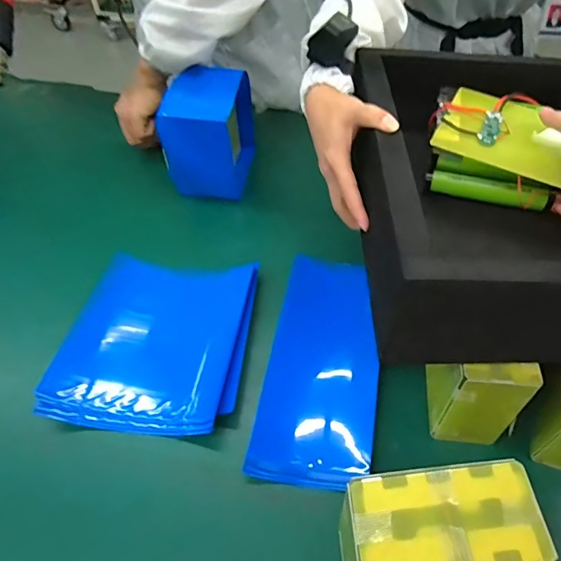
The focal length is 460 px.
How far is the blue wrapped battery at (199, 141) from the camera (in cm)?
73.5
